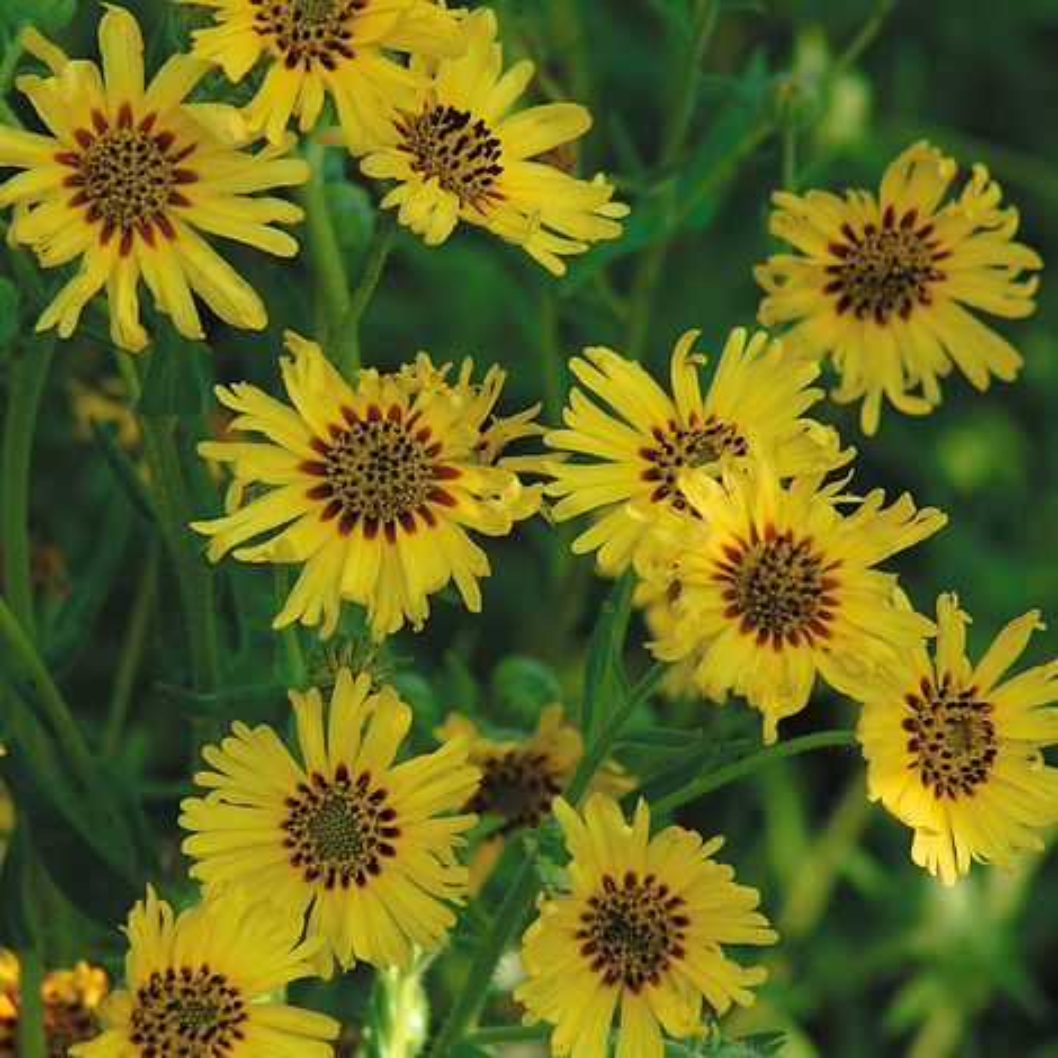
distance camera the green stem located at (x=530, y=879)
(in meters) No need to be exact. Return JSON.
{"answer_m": 0.43}
